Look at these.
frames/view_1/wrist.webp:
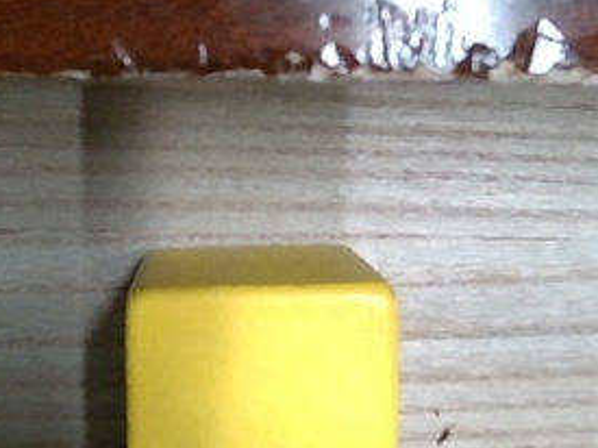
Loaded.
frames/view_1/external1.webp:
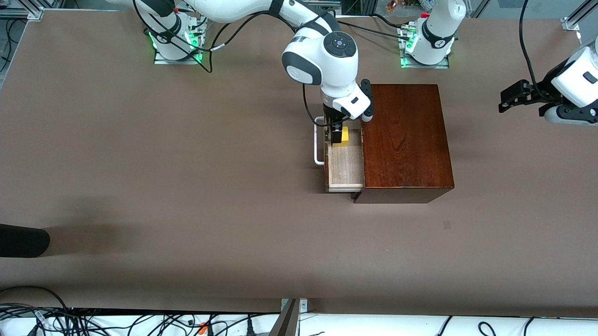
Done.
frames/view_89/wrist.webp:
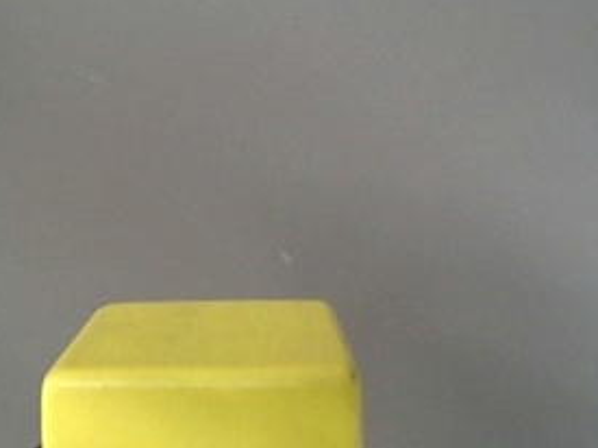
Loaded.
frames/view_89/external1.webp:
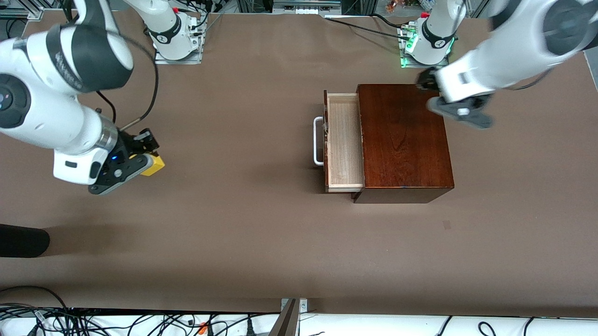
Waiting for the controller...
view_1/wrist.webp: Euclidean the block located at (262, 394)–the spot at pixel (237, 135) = 7 cm.
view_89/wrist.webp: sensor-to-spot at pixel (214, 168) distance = 48 cm.
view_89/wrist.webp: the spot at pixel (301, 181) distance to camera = 48 cm.
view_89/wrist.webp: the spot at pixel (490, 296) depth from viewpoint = 50 cm.
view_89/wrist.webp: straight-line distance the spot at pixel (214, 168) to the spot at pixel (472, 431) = 22 cm.
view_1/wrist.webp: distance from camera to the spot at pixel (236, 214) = 20 cm.
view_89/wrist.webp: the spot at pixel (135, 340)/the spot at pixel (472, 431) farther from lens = The spot at pixel (472, 431).
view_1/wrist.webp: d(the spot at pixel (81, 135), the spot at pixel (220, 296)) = 6 cm.
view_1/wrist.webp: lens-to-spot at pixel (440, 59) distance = 11 cm.
